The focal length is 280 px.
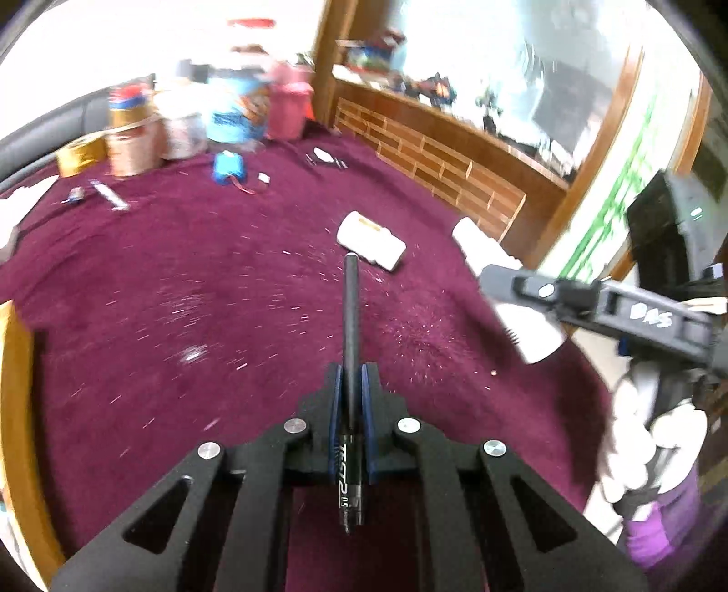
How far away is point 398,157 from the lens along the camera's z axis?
975 mm

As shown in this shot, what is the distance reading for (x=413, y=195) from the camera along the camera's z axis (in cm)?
37.4

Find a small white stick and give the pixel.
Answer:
[109, 196]

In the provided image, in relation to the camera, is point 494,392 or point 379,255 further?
point 379,255

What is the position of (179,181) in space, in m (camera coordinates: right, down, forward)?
(-0.224, -0.156, 0.295)

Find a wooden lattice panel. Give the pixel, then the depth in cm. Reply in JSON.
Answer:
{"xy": [432, 160], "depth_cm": 87.3}

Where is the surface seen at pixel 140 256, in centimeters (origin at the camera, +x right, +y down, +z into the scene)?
(-19.2, -4.0, 20.3)

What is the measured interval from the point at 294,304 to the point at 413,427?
15.4 cm

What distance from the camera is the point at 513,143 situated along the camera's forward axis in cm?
65.6

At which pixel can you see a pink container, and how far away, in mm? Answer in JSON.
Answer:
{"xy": [287, 107], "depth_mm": 378}

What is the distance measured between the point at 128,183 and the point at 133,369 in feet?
0.962

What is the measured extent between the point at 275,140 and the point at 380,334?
0.391 m

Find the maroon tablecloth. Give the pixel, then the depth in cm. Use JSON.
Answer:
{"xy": [205, 319], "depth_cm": 18.3}

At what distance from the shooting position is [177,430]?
0.128m

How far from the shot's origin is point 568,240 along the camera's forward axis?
2.326ft

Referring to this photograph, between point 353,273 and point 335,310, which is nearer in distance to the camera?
point 353,273

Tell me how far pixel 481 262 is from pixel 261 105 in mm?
379

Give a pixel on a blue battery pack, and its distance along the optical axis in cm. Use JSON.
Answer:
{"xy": [230, 169], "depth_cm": 30.7}

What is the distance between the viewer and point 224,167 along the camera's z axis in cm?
30.9

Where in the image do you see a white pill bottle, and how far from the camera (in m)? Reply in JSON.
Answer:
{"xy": [371, 244], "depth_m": 0.239}

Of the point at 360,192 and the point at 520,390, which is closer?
the point at 520,390

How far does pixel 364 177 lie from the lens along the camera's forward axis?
0.393 metres

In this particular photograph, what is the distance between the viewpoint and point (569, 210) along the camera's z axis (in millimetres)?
605
